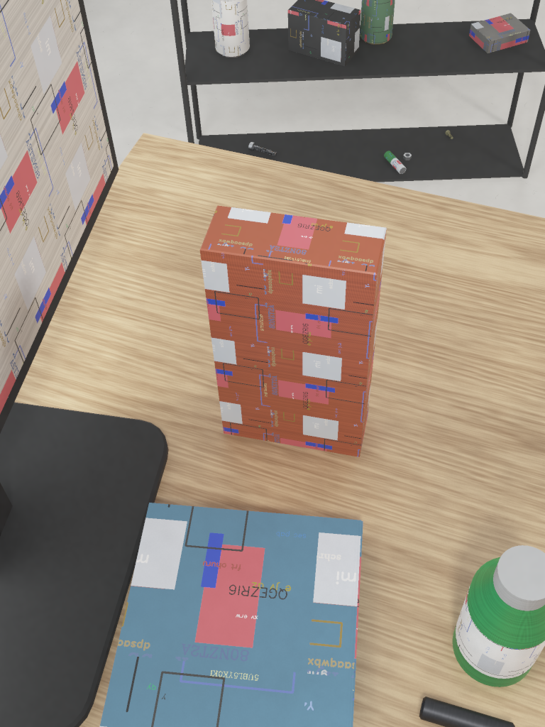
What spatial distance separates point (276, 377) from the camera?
1.826 ft

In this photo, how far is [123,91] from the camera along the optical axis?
217.5 centimetres

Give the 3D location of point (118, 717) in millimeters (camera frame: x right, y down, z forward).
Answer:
(-85, 194, 480)

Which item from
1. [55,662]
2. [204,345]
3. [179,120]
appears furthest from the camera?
[179,120]

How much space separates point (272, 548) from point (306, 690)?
8.9 centimetres

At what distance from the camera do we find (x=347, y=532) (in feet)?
1.789

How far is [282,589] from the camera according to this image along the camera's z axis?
523 mm

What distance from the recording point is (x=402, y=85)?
7.081 ft

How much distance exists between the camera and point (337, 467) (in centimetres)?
60.4

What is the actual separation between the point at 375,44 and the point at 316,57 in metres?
0.130

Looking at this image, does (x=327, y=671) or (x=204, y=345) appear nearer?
(x=327, y=671)

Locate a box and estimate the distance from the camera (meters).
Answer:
[293, 325], 0.513 meters

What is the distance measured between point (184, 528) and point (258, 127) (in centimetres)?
165.9

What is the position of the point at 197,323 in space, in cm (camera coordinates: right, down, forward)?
(-5.9, -3.2, 68.9)

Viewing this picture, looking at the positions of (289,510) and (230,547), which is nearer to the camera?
(230,547)

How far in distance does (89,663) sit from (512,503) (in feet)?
0.949

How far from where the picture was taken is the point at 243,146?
2017 millimetres

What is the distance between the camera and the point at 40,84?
518 mm
